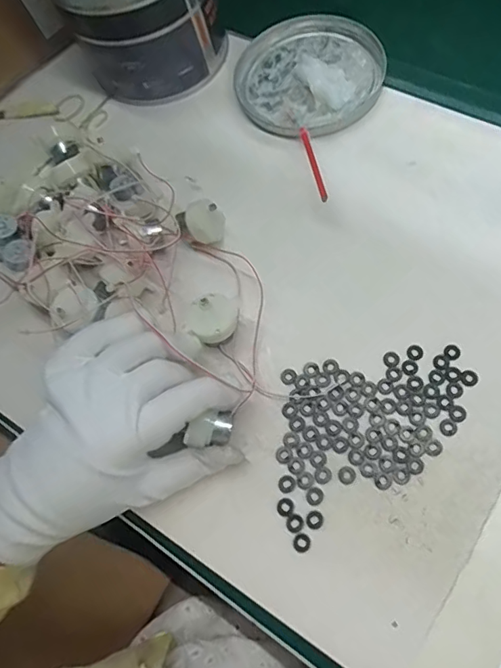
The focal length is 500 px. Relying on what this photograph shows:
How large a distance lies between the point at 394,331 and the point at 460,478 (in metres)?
0.102

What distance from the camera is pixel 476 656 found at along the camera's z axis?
0.832ft

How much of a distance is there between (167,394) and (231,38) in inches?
14.00

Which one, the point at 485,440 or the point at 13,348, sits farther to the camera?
the point at 13,348

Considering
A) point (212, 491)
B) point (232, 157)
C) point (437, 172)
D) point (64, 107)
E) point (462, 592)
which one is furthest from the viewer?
point (64, 107)

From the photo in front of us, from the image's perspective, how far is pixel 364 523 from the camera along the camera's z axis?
28.9 cm

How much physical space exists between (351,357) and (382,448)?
0.205 feet

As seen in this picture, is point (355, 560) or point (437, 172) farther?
point (437, 172)

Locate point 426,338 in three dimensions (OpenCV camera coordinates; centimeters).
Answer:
(11.9, 0.3, 32.1)

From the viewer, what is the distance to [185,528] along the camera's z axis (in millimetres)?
310

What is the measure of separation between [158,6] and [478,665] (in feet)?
1.581

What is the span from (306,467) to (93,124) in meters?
0.358

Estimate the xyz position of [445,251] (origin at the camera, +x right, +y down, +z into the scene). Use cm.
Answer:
(14.1, -6.0, 34.3)

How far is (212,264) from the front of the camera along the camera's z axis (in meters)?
0.374

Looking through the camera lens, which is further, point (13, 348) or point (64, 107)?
point (64, 107)

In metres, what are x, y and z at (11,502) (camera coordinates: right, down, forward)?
(-0.128, 0.092, 0.294)

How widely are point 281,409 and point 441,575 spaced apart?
0.439 feet

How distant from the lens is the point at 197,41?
0.423 m

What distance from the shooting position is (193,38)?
0.419 metres

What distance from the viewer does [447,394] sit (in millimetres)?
306

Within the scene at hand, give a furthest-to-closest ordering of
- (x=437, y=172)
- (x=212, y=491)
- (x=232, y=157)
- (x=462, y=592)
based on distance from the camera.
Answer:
(x=232, y=157), (x=437, y=172), (x=212, y=491), (x=462, y=592)

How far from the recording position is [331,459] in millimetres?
308

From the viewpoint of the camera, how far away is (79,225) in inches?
15.15
